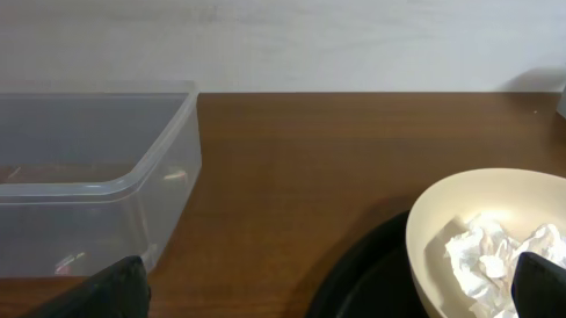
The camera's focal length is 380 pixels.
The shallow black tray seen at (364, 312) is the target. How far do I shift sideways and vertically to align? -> right: 2.3 centimeters / down: 15.9 centimeters
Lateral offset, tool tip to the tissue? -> right: 11.5 centimeters
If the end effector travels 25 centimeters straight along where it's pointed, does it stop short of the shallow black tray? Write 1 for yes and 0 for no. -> 0
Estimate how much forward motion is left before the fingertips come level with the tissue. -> approx. 14.9 centimeters
